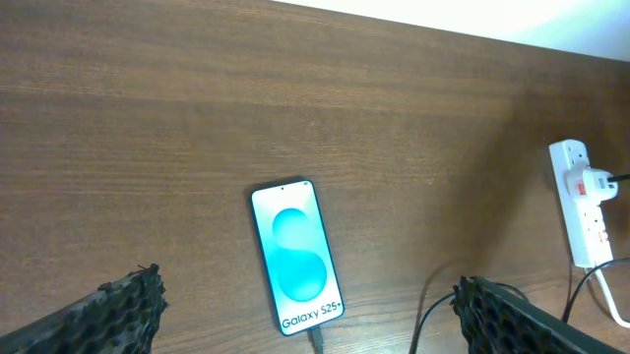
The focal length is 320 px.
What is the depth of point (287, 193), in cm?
36.0
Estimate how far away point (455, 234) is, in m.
0.439
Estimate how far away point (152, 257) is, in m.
0.311
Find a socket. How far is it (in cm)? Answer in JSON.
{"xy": [592, 252], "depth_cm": 49.6}
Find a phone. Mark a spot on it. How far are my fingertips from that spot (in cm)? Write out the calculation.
Where the fingertips would meet: pixel (312, 290), depth ≈ 9.5 cm
Phone: pixel (285, 206), depth ≈ 35.7 cm
Forward = object depth - fingertip depth = 35.7 - 9.5 = 26.2 cm
Right of the fingertips ≈ -3.2 cm
Down from the fingertips ≈ -0.1 cm
Straight-line distance = √(forward² + right² + down²) = √(26.2² + (-3.2)² + (-0.1)²) = 26.4 cm
